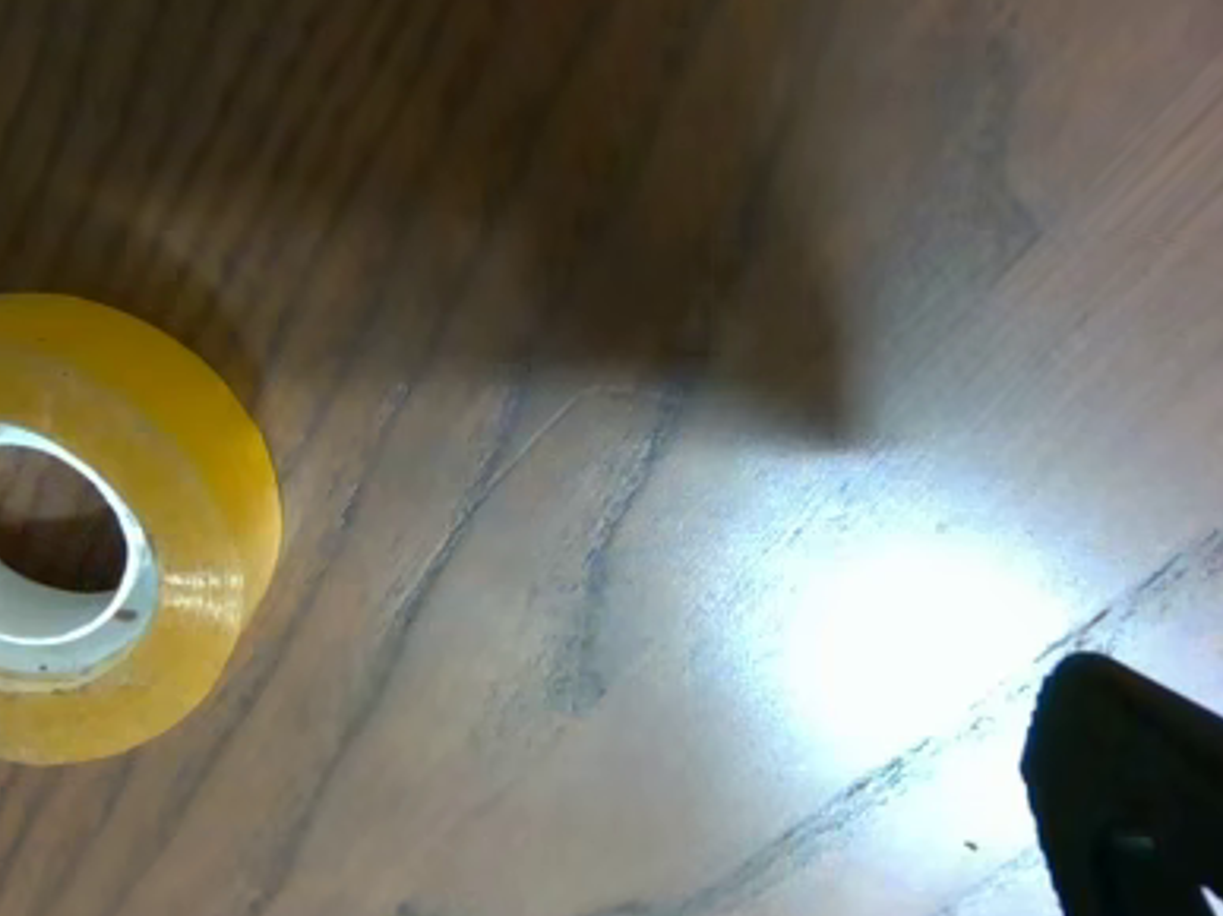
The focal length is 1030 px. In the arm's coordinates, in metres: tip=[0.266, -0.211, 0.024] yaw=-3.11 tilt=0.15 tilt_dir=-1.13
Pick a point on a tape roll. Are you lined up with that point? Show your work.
Tape roll: pixel (42, 374)
Going straight down, the gripper lands at: (489, 582)
Error right in the image ≈ -0.047 m
Error up in the image ≈ 0.031 m
Image right, in the arm's axes = (cos(yaw), sin(yaw)) = (cos(-3.11), sin(-3.11)) = (-1.000, -0.032)
Image up, in the arm's axes = (-sin(yaw), cos(yaw)) = (0.032, -1.000)
Move = error right · image right + error up · image up = -0.047 · (-1.000, -0.032) + 0.031 · (0.032, -1.000) = (0.048, -0.029) m
Goal = tip + move = (0.266, -0.211) + (0.048, -0.029) = (0.314, -0.240) m
Distance to move = √(0.048² + (-0.029)²) = 0.056 m
Lined up (within 0.02 m)? 0.056 ≥ 0.02, so no
